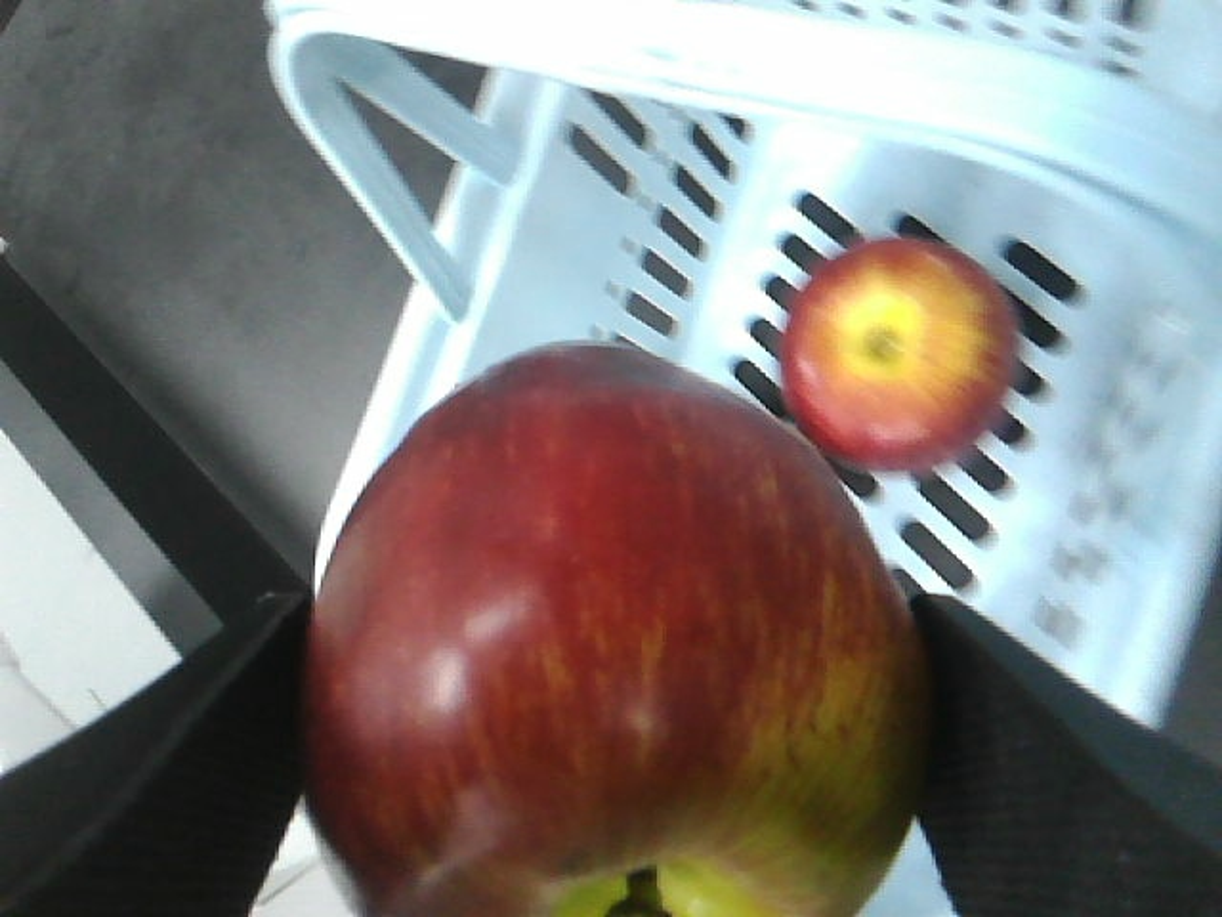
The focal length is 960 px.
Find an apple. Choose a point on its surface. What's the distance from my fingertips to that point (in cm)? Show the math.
Where the fingertips would meet: pixel (609, 670), depth ≈ 12.0 cm
Apple: pixel (617, 679), depth ≈ 8.7 cm
Ahead = object depth - fingertip depth = 8.7 - 12.0 = -3.3 cm
Right of the fingertips ≈ 0.1 cm
Down from the fingertips ≈ -0.7 cm
Total distance = √(ahead² + right² + down²) = √((-3.3)² + 0.1² + (-0.7)²) = 3.4 cm
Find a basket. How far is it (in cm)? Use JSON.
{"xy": [663, 157], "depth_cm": 32.6}
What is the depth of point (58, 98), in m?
0.60
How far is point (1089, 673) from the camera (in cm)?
23.7
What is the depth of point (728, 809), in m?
0.09
